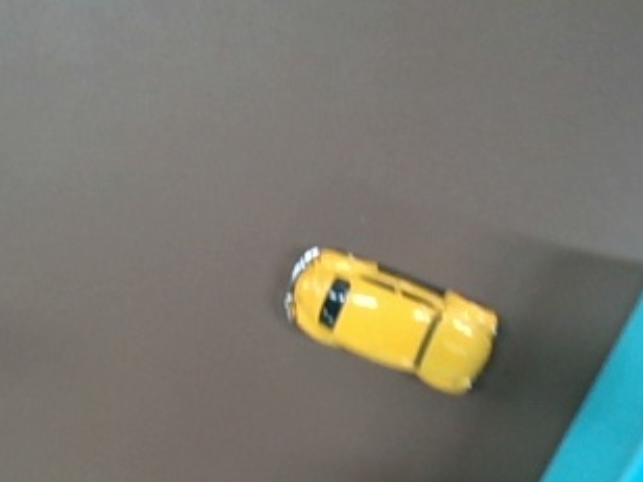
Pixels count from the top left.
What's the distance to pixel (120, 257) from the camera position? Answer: around 43.2cm
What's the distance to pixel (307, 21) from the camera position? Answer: around 41.9cm
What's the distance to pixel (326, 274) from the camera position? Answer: around 40.5cm
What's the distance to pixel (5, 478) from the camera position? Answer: around 44.5cm
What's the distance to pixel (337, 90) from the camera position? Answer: around 42.2cm
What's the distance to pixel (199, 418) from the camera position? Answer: around 44.0cm
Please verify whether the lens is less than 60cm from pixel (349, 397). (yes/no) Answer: yes
